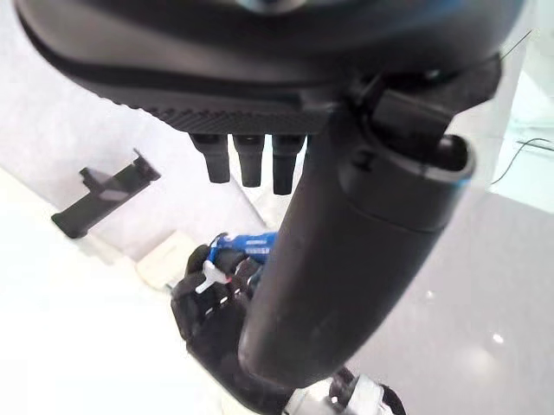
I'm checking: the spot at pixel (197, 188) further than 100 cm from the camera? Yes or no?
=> No.
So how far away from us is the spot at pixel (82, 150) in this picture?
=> 47.0 cm.
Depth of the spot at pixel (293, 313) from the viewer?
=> 6.9 cm.
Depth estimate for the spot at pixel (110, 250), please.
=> 55.6 cm.
